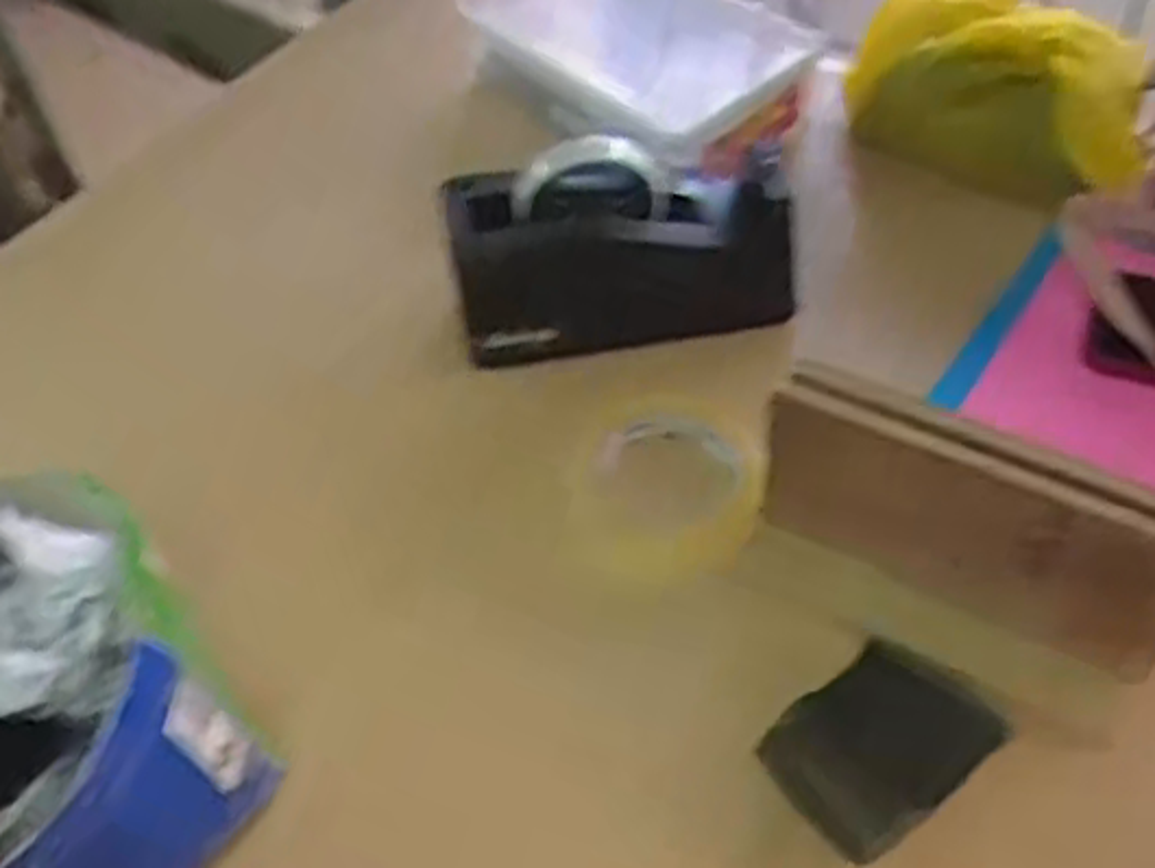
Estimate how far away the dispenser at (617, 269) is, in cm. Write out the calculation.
Edge pixels: (453, 272), (792, 220)
Actual size ≈ 20.2 cm
Apparent size = √((792 - 453)² + (272 - 220)²) = 343 px
Focal length ≈ 1210 px
Depth = focal length × actual size / apparent size = 1210 × 20.2 / 343 = 71.3 cm
